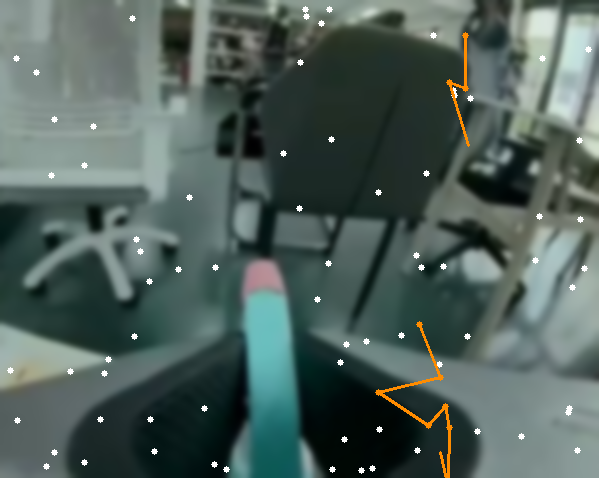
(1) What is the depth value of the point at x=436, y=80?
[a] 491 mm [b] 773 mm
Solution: [a]
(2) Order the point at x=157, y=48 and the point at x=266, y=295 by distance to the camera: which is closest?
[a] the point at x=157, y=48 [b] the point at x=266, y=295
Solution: [b]
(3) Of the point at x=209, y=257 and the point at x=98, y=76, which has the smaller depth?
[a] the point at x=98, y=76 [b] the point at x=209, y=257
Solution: [a]
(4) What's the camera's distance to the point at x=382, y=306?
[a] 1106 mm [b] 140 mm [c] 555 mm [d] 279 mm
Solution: [a]
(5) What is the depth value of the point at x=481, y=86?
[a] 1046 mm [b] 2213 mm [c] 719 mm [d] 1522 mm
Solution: [a]
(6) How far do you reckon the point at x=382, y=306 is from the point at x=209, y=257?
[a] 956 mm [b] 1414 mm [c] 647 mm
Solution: [c]
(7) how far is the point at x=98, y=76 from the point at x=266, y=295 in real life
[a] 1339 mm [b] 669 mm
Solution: [b]
